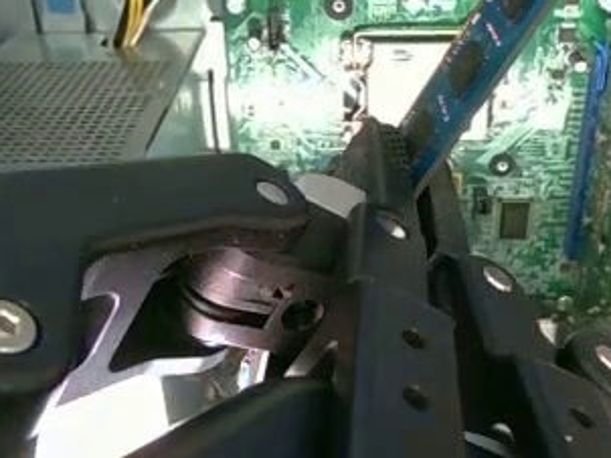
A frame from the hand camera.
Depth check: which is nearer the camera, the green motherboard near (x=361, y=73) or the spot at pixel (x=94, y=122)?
spot at pixel (x=94, y=122)

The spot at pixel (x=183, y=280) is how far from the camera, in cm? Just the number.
11.4

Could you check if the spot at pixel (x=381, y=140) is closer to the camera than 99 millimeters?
no

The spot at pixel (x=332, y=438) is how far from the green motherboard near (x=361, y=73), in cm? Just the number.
28.1

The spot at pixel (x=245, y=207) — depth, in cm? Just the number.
11.2

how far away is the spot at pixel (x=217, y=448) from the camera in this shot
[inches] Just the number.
3.1

